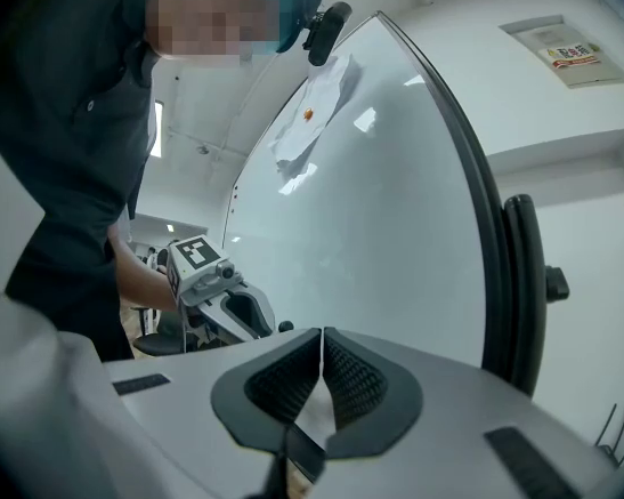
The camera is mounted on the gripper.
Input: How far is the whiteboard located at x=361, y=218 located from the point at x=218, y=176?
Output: 375.1cm
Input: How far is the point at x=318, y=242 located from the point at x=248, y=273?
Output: 32.2cm
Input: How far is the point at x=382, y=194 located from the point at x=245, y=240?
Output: 47.7cm
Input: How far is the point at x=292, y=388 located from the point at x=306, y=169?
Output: 31.6cm
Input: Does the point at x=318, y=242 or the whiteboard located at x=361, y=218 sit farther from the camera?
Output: the point at x=318, y=242
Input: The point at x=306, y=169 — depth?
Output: 30.3cm
